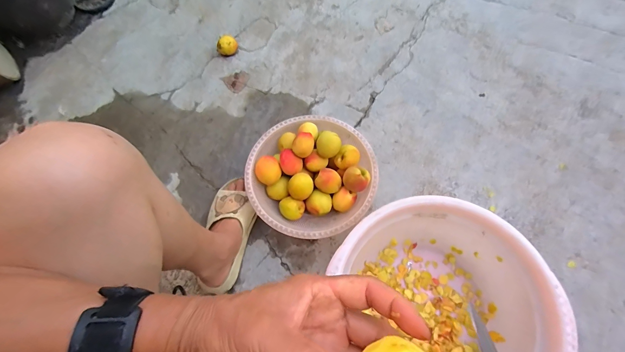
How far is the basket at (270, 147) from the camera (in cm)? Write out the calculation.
Edge pixels: (243, 177), (379, 177)
Real size: about 29.9 cm
Size in the image = 379 - 243 = 136 px
Focal length: about 300 px
Distance from the camera = focal length * real size / size in the image = 300 * 29.9 / 136 = 66.0 cm
